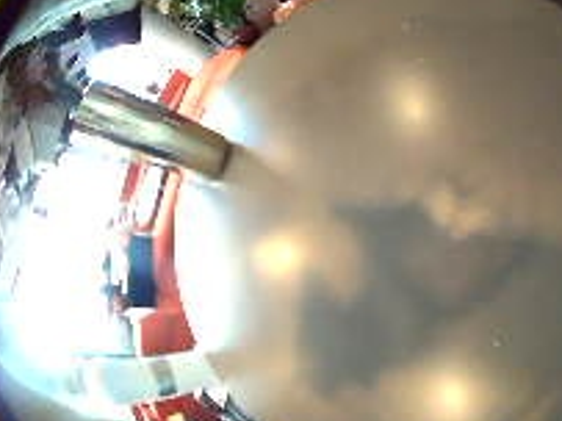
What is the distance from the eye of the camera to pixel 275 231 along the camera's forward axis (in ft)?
0.893

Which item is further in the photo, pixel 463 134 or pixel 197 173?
pixel 197 173

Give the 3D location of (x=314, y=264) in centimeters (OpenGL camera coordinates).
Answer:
(3.5, -5.9, -22.1)

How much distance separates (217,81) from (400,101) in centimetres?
190.6

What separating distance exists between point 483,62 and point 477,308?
0.821ft

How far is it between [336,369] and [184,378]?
377 millimetres

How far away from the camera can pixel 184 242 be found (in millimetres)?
469

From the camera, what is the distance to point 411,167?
166 mm

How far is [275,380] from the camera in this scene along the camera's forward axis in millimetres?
226

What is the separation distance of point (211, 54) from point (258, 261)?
3158 mm

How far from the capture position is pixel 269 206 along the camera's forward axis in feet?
0.951

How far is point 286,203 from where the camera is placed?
269 mm

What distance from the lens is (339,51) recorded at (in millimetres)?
266

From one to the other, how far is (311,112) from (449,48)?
0.651 feet

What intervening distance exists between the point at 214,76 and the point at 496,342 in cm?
231.6

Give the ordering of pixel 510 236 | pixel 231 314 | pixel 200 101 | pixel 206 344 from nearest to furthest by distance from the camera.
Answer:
pixel 510 236 → pixel 231 314 → pixel 206 344 → pixel 200 101

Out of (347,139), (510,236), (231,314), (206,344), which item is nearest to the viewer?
(510,236)

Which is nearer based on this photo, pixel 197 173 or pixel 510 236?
pixel 510 236

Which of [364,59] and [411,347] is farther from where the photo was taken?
[364,59]

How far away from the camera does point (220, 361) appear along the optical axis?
0.313 m

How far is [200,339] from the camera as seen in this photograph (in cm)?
36.3

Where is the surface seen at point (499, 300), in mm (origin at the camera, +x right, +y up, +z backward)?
(161, -70, -91)

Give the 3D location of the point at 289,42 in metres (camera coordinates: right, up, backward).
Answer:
(-0.003, 0.352, -0.371)
